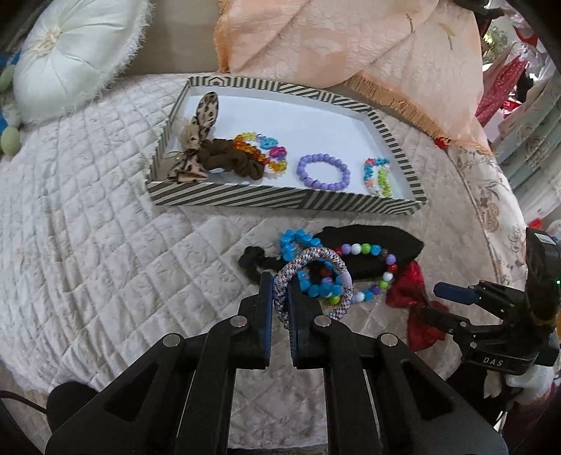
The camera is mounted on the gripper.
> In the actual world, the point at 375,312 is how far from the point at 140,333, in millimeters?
About 208 mm.
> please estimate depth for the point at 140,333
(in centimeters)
About 12.9 cm.
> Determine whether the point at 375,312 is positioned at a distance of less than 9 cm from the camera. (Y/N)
N
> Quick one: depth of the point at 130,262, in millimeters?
About 154 mm.
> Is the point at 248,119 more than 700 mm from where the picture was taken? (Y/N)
N
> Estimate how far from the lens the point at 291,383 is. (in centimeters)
I'd estimate 14.0 cm.
